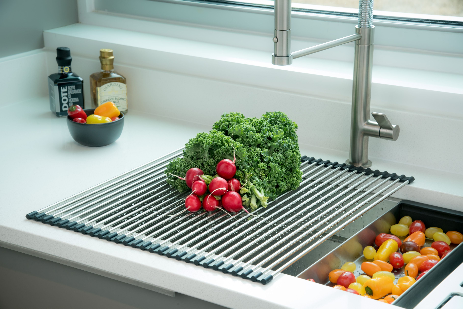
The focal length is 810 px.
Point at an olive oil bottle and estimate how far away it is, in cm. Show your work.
Position in the image: (108, 84)
Endpoints: (102, 49), (120, 111)
Size in pixels = √((120 − 102)² + (111 − 49)²) = 65 px
Physical size ≈ 16.3 cm
Depth = focal length × physical size / size in pixels = 810 × 16.3 / 65 = 203.1 cm
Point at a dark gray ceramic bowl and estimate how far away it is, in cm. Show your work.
Position in the image: (96, 131)
Endpoints: (69, 132), (122, 130)
Size in pixels = √((122 − 69)² + (132 − 130)²) = 53 px
Physical size ≈ 12.2 cm
Depth = focal length × physical size / size in pixels = 810 × 12.2 / 53 = 186.5 cm
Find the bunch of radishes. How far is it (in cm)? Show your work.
Position in the image: (214, 189)
Endpoints: (186, 197), (240, 186)
Size in pixels = √((240 − 186)² + (197 − 186)²) = 55 px
Physical size ≈ 10.8 cm
Depth = focal length × physical size / size in pixels = 810 × 10.8 / 55 = 159.1 cm
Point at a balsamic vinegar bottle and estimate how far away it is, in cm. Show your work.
Position in the image: (65, 85)
Endpoints: (64, 47), (65, 116)
Size in pixels = √((65 − 64)² + (116 − 47)²) = 69 px
Physical size ≈ 17.3 cm
Depth = focal length × physical size / size in pixels = 810 × 17.3 / 69 = 203.1 cm
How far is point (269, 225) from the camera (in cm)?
152.9
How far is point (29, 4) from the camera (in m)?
2.195
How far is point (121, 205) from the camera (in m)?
1.614
